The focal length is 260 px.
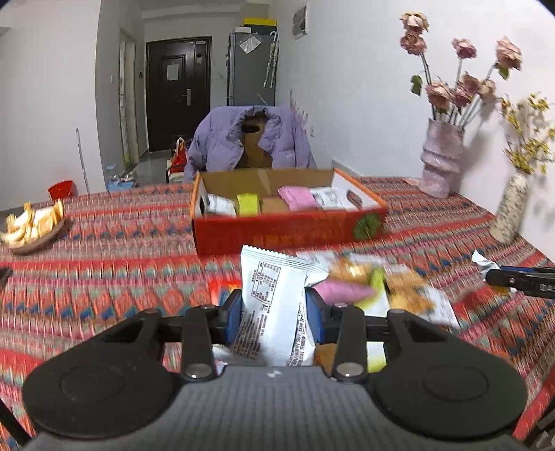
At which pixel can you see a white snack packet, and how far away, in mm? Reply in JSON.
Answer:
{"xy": [274, 298], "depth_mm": 136}

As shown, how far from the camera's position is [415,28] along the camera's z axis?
0.43 meters

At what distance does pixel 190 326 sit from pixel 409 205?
650 millimetres

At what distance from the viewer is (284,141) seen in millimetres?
1233

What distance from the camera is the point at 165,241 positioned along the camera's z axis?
422 mm

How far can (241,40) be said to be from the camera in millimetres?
2340

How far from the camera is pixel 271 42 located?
2.42 meters

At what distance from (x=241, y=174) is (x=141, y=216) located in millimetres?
237

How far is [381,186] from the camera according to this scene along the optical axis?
0.73m

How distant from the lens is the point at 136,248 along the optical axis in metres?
0.40

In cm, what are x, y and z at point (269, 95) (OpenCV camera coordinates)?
(-6.8, -160.5, 277.7)

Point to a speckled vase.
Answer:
(508, 212)

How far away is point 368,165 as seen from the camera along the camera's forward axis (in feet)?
4.21

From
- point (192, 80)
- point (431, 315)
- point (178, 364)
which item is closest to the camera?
point (178, 364)

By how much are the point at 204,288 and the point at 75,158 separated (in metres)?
2.81

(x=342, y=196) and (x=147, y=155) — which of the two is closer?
(x=342, y=196)

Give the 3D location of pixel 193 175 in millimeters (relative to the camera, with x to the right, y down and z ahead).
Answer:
(-436, -297, 1315)

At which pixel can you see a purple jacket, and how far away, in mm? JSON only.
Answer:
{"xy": [222, 138], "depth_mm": 1188}

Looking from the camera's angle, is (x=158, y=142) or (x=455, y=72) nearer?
(x=455, y=72)

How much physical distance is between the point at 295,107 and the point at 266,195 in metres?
1.96

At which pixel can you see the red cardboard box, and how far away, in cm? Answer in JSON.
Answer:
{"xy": [288, 229], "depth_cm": 39.3}
